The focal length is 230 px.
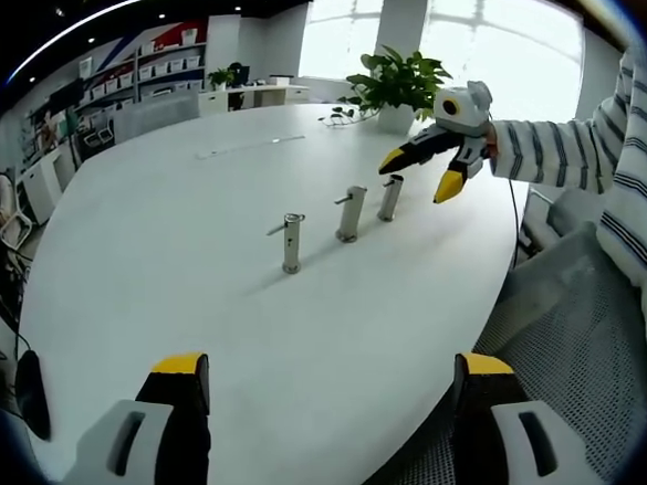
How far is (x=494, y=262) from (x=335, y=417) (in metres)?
0.31

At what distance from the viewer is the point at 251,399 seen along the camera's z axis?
0.444ft

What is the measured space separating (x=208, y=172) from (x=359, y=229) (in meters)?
0.31

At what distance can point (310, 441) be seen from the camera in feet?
0.38

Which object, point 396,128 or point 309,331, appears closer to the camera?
point 309,331

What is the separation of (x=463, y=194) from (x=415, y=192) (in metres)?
0.15

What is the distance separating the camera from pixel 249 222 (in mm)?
288

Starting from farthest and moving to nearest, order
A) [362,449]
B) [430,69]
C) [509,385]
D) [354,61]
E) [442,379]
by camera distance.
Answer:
[354,61] > [430,69] > [442,379] > [362,449] > [509,385]

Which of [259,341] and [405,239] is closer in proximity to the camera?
[259,341]

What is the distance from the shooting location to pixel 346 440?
119 mm

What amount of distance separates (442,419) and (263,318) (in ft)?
0.58

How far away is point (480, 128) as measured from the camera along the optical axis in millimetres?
234

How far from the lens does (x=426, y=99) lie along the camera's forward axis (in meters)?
0.69

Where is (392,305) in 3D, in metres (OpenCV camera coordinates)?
(0.067, 0.061, 0.214)

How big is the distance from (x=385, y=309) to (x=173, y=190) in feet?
1.25

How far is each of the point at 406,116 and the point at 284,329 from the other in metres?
0.85

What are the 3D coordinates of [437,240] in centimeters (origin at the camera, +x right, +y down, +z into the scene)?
(16.2, -0.5, 30.5)

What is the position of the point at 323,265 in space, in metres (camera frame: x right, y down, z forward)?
(0.000, 0.024, 0.245)

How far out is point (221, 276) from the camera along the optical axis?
21.9 cm

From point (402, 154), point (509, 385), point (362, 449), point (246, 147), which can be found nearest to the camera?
point (509, 385)

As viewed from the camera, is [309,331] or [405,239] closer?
[309,331]

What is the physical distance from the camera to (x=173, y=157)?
1.515ft

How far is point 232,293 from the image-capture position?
0.21 meters
